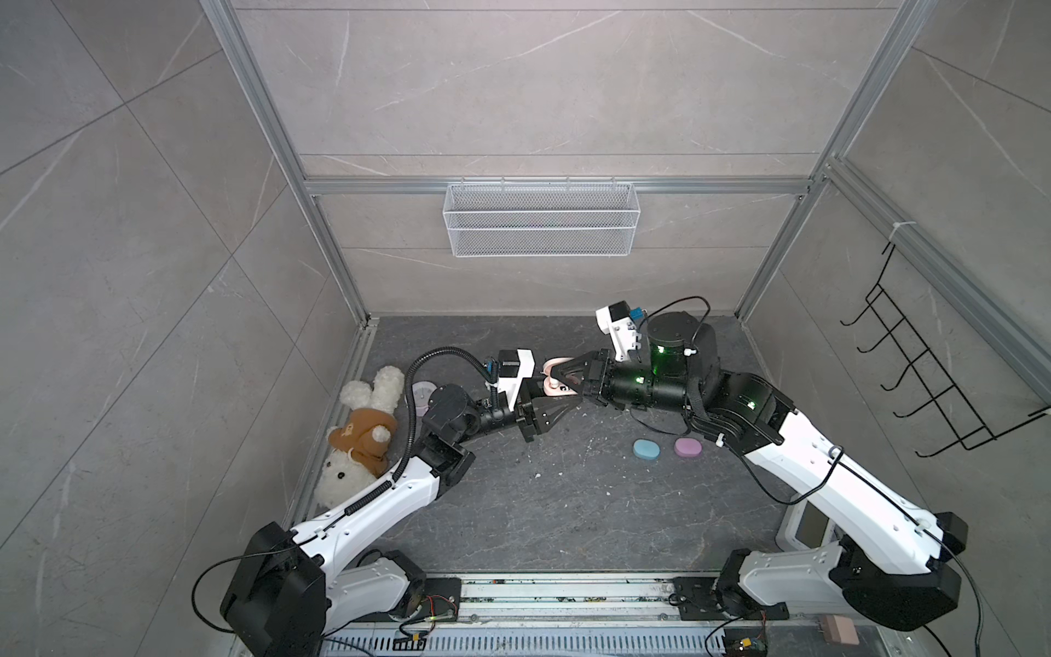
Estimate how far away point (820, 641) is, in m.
0.71
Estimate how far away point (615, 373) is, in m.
0.52
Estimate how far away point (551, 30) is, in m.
0.72
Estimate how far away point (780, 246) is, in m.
1.05
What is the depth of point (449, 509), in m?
0.86
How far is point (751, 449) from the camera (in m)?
0.43
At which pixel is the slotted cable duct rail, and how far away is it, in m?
(570, 615), 0.741 m
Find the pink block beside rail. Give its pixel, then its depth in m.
(836, 629), 0.701 m
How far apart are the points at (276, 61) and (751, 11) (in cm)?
88.0
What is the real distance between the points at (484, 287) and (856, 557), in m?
1.00
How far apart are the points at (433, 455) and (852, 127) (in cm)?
105.1
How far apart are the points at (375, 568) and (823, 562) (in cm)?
62.0
